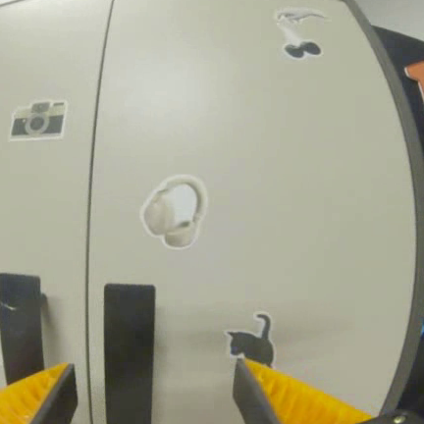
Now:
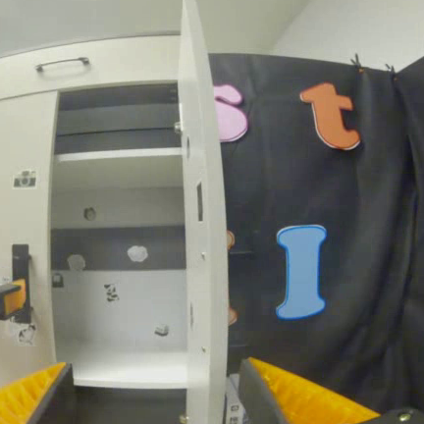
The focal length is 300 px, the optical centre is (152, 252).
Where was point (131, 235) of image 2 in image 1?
hidden
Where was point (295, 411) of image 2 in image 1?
on the gripper
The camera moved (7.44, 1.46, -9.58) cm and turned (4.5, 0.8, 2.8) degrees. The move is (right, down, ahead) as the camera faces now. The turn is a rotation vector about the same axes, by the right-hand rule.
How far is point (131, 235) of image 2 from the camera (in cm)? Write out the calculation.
In image 1: hidden, so can't triangulate
Estimated depth: about 65.2 cm
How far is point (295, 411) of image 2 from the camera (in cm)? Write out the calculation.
In image 1: it moves with the camera, so can't triangulate
Estimated depth: about 8.5 cm
